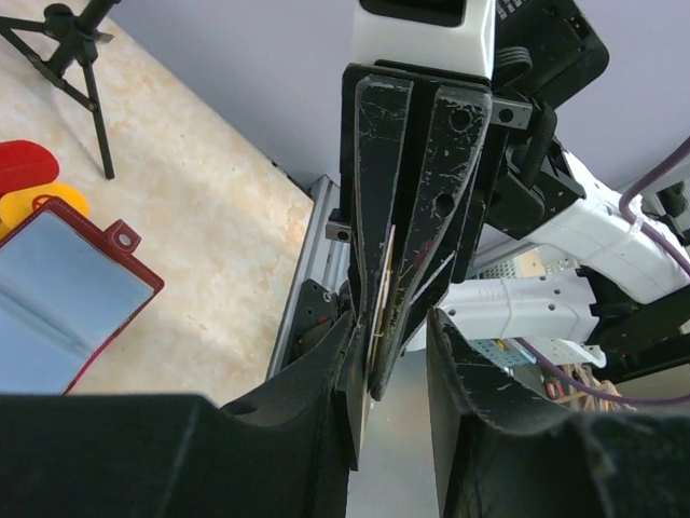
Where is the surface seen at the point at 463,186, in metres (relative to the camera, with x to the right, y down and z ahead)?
(0.047, -0.029, 0.181)

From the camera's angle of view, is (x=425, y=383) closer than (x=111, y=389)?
No

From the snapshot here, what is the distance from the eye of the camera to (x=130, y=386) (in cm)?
40.0

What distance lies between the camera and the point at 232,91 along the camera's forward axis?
671 millimetres

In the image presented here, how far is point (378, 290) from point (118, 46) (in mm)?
519

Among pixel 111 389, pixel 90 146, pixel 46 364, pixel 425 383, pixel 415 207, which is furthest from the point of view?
pixel 425 383

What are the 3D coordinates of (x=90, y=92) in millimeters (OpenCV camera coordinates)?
(-228, -150, 442)

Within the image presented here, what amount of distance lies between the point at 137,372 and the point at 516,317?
0.343m

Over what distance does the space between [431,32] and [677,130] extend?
2.076ft

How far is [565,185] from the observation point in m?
0.301

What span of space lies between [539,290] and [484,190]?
0.870ft

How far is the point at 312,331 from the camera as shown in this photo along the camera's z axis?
542 mm

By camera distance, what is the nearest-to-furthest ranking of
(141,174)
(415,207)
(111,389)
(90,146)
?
(415,207)
(111,389)
(90,146)
(141,174)

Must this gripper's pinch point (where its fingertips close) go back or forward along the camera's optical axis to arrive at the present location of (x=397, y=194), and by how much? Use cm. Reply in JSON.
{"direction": "forward", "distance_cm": 4.0}

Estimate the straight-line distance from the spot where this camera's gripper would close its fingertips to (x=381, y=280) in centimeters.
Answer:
3.7

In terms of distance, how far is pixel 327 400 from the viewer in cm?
8.1

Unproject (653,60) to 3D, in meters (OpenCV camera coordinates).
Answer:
(0.398, -0.256, 0.556)

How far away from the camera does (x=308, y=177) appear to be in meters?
0.761

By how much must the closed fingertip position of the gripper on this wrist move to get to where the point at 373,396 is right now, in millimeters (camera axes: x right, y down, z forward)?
(-5, 35, 34)

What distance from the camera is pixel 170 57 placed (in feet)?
2.109

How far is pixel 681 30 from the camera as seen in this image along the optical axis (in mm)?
527

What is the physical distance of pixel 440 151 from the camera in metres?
0.179

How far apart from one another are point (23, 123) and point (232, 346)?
0.884 feet

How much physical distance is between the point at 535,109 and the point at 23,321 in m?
0.374

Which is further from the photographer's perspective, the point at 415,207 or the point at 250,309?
the point at 250,309

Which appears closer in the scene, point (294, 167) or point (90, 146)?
point (90, 146)

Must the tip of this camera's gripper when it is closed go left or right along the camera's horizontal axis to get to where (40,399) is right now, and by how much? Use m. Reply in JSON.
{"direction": "left", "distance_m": 0.039}
